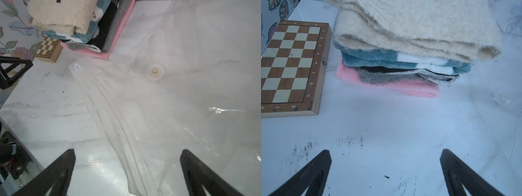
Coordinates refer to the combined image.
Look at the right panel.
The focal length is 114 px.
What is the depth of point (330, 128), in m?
0.232
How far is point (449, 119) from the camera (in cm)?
26.9
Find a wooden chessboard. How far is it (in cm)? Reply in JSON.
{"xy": [283, 66], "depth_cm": 24.4}
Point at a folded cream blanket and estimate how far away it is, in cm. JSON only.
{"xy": [418, 27], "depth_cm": 13.3}
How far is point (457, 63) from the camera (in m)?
0.173
